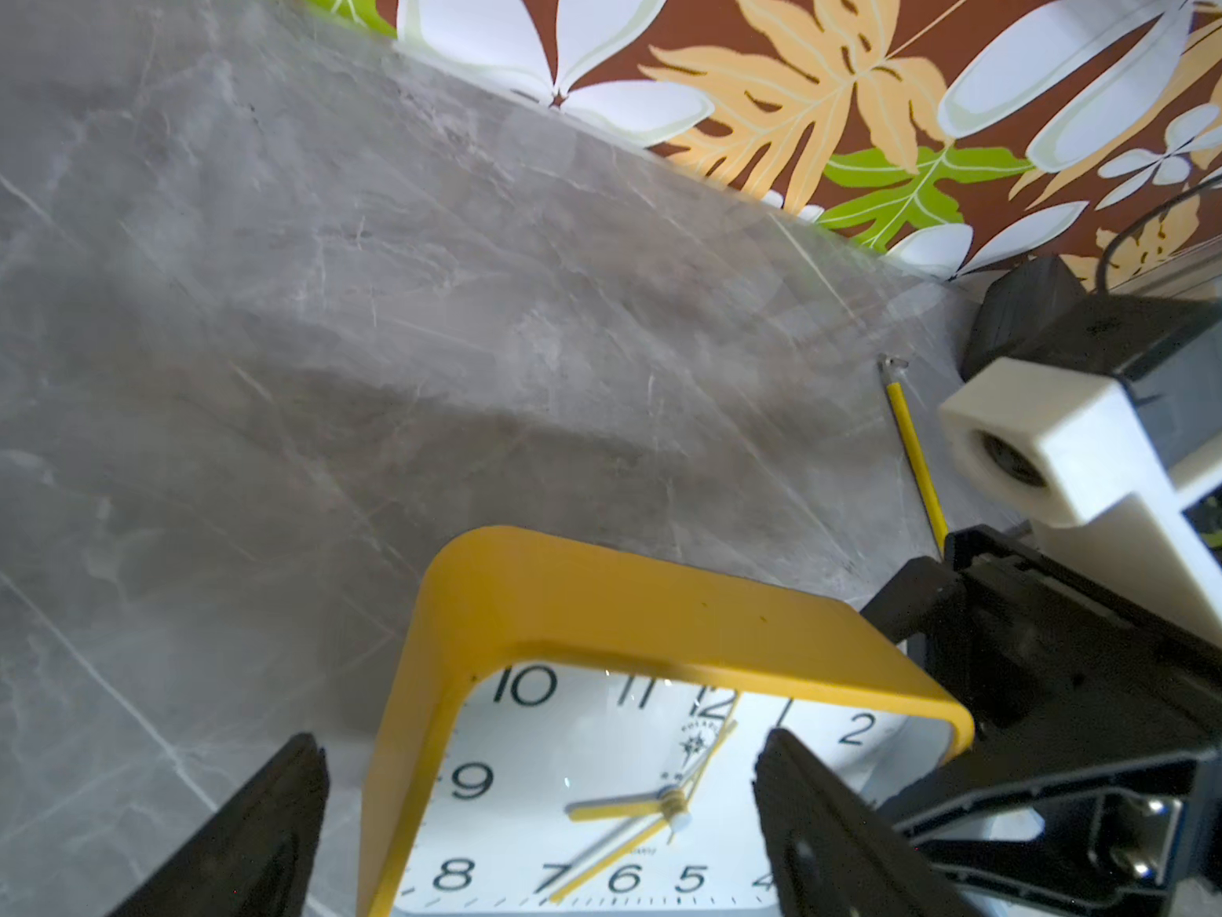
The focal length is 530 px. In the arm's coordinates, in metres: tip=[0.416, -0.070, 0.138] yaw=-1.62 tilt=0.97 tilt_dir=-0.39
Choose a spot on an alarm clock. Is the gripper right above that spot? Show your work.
Alarm clock: pixel (598, 685)
Spot straight below the gripper: (503, 759)
Gap right in the image ≈ 0.014 m
Gap up in the image ≈ 0.013 m
Image right, in the arm's axes = (cos(yaw), sin(yaw)) = (cos(-1.62), sin(-1.62)) = (-0.049, -0.999)
Image up, in the arm's axes = (-sin(yaw), cos(yaw)) = (0.999, -0.049)
Move = gap right × image right + gap up × image up = 0.014 × (-0.049, -0.999) + 0.013 × (0.999, -0.049) = (0.012, -0.015) m
New position = tip + move = (0.416, -0.070) + (0.012, -0.015) = (0.428, -0.085) m
Distance to move = √(0.012² + (-0.015)²) = 0.019 m
Lined up (within 0.02 m)? 0.019 < 0.02, so yes
